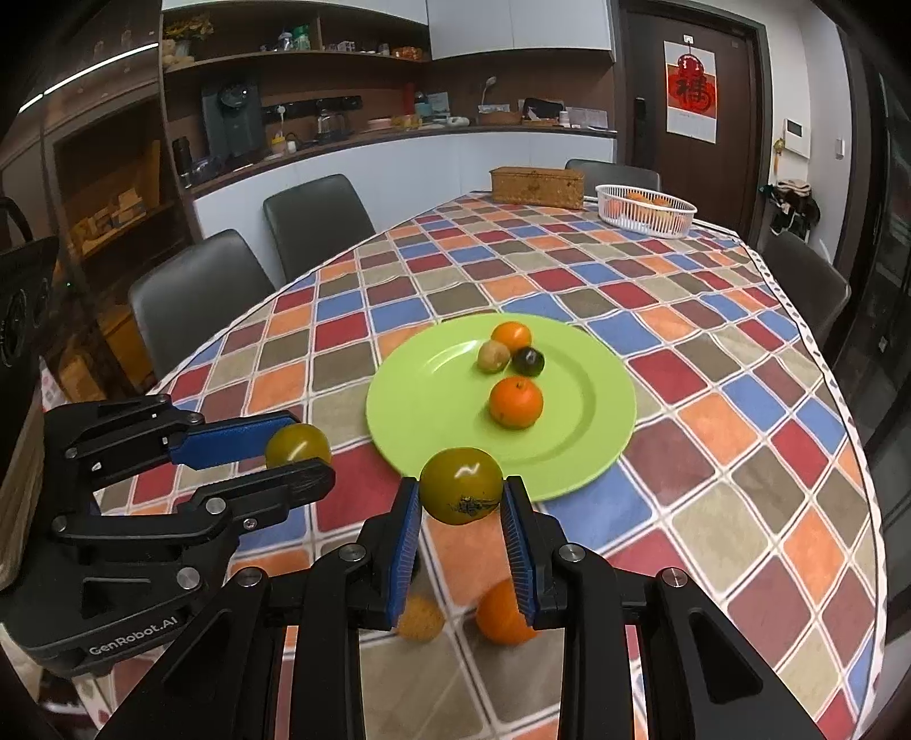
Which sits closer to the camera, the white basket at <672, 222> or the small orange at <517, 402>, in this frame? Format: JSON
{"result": "small orange"}

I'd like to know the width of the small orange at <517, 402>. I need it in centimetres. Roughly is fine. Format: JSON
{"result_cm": 4}

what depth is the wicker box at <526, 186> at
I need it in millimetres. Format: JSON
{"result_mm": 809}

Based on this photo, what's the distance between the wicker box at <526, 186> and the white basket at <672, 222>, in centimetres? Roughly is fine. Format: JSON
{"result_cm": 39}

